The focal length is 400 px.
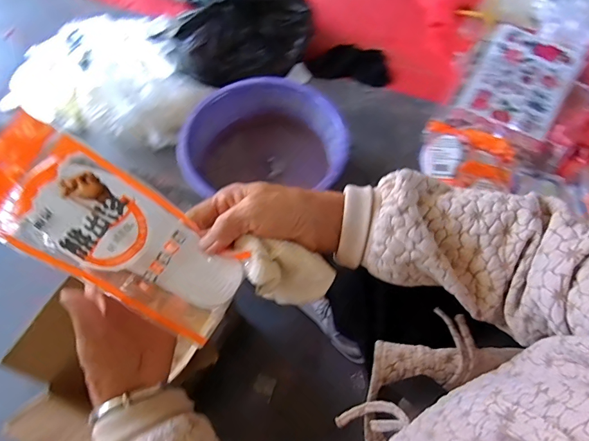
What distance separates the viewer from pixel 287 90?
30.15 inches

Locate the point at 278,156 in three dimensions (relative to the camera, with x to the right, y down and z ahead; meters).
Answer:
(-0.032, -0.130, 0.832)

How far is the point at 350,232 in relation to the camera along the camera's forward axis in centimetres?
34.0

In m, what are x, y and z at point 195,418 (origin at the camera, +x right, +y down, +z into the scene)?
(-0.078, 0.156, 0.306)

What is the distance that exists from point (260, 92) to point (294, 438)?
2.205 ft

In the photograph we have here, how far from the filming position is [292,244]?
327 mm

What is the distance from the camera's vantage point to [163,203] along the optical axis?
0.321 m

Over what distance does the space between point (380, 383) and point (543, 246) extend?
18.9 centimetres

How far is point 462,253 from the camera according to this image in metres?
0.330

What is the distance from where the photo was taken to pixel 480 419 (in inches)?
9.57

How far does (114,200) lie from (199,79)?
60.9cm

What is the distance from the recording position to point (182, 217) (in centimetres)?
32.4

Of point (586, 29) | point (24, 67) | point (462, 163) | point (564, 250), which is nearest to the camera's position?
point (564, 250)

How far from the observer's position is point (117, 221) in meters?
0.311

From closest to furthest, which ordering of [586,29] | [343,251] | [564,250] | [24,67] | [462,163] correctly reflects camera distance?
1. [564,250]
2. [343,251]
3. [462,163]
4. [586,29]
5. [24,67]

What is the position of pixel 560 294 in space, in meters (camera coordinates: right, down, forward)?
(0.191, 0.053, 0.272)

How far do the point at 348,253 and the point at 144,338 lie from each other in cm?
18.3

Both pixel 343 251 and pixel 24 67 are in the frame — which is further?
pixel 24 67

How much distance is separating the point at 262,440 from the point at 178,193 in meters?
0.518

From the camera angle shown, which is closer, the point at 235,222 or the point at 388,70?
the point at 235,222

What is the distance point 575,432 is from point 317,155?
0.695 m

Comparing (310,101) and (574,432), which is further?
(310,101)

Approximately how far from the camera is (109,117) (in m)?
0.786
